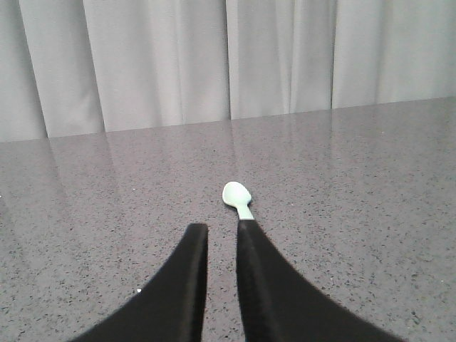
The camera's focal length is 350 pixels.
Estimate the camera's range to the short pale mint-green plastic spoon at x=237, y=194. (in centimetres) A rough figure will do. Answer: 41 centimeters
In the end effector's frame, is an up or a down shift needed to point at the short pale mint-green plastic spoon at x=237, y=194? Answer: Down
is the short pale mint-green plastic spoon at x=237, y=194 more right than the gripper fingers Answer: Yep
